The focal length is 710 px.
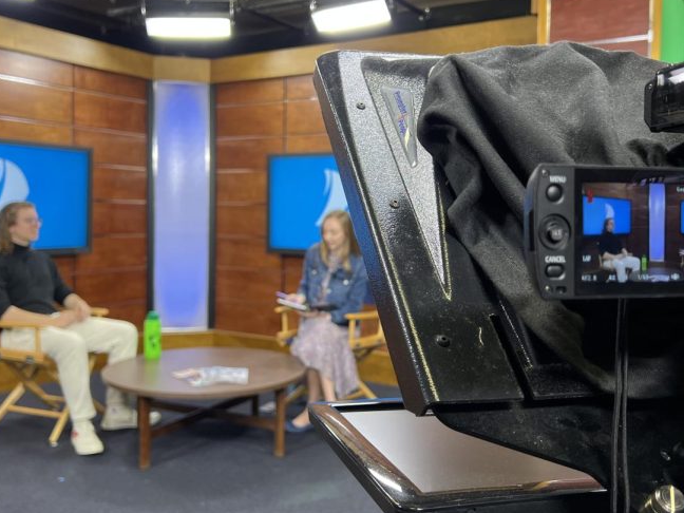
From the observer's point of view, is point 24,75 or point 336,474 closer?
point 336,474

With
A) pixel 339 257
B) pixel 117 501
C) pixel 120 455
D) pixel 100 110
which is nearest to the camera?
pixel 117 501

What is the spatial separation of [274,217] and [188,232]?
2.91 feet

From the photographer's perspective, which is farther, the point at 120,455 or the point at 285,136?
the point at 285,136

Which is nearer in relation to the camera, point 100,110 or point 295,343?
point 295,343

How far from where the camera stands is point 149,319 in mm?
4310

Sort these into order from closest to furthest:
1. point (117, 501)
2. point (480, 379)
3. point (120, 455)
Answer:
point (480, 379)
point (117, 501)
point (120, 455)

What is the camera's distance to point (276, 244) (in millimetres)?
6094

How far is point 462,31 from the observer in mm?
5226

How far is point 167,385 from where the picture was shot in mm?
3571

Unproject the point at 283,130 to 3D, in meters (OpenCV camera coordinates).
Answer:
(-0.50, -1.08, 6.09)

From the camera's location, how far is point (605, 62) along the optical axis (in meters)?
0.95

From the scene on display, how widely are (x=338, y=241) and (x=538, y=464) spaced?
3.68 meters

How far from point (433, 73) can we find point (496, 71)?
0.10 metres

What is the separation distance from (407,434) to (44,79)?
17.3 ft

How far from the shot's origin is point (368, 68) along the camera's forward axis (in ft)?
3.07

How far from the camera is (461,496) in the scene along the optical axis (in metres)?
0.72

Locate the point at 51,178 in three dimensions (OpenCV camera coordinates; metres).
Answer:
(-2.20, -0.59, 5.35)

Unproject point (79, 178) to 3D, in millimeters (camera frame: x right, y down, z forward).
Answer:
(-2061, -610, 5567)

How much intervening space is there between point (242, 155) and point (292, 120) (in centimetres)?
61

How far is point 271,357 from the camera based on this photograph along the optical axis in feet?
14.2

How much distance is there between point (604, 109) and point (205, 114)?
5898mm

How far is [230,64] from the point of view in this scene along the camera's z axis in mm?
6283
